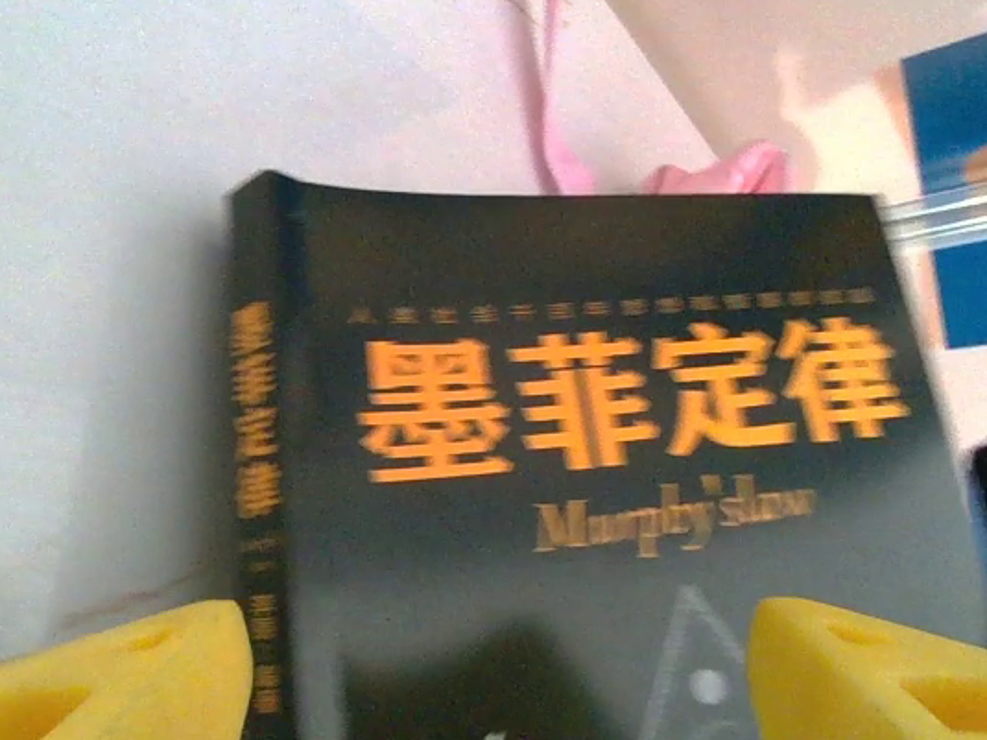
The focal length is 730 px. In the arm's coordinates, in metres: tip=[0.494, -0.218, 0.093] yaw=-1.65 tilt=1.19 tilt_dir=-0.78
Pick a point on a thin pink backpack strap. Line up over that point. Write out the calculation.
Thin pink backpack strap: at (547, 74)
Spot straight below the gripper: (315, 628)
Offset right in the picture ≈ 0.132 m
Offset up in the picture ≈ 0.208 m
Picture right, in the arm's axes = (cos(yaw), sin(yaw)) = (cos(-1.65), sin(-1.65)) = (-0.079, -0.997)
Picture up, in the arm's axes = (-sin(yaw), cos(yaw)) = (0.997, -0.079)
Move = offset right · picture right + offset up · picture up = 0.132 · (-0.079, -0.997) + 0.208 · (0.997, -0.079) = (0.197, -0.148) m
Goal = tip + move = (0.494, -0.218) + (0.197, -0.148) = (0.691, -0.366) m
Distance to move = √(0.197² + (-0.148)²) = 0.246 m
Already lined up (within 0.02 m)? 0.246 ≥ 0.02, so no
